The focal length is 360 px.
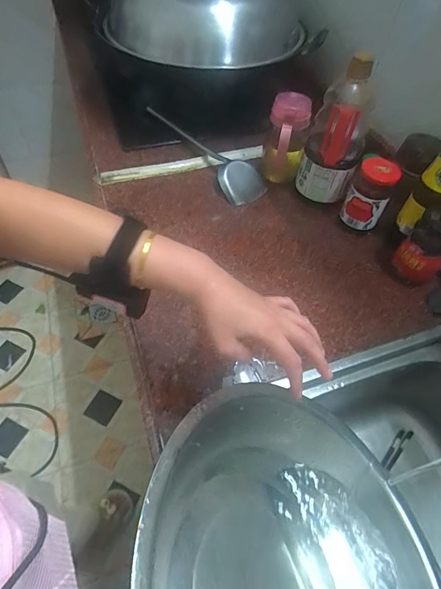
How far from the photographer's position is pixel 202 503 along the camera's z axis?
375 millimetres

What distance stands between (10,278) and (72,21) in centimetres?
98.6

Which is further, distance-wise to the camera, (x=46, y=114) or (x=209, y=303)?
(x=46, y=114)

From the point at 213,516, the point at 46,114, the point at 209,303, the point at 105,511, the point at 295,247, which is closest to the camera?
the point at 209,303

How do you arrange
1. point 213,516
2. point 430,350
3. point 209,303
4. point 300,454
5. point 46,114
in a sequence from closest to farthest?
point 209,303, point 213,516, point 300,454, point 430,350, point 46,114

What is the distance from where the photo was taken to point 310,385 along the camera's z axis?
1.664 ft

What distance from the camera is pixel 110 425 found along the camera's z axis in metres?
1.226

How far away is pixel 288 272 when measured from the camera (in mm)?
611

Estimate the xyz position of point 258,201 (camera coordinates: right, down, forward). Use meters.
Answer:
(0.077, -0.190, 0.717)

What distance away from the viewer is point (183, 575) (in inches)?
12.96

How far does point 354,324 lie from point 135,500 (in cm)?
92.1

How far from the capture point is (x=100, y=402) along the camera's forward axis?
4.198 ft

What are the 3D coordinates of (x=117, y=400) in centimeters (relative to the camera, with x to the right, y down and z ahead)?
(-36.5, 37.3, 128.3)

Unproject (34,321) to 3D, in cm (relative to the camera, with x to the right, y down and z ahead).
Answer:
(-75.0, 10.8, 145.5)

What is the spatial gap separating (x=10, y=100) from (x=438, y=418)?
172.9 cm

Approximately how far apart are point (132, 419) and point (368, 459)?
95.6 cm

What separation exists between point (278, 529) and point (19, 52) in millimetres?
1590

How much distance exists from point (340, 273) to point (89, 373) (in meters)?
1.059

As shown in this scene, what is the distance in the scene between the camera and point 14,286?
1509 millimetres

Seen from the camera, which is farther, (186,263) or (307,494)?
(307,494)

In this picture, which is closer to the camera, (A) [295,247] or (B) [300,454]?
(B) [300,454]

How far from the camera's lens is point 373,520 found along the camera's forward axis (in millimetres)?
430

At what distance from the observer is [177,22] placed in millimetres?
677
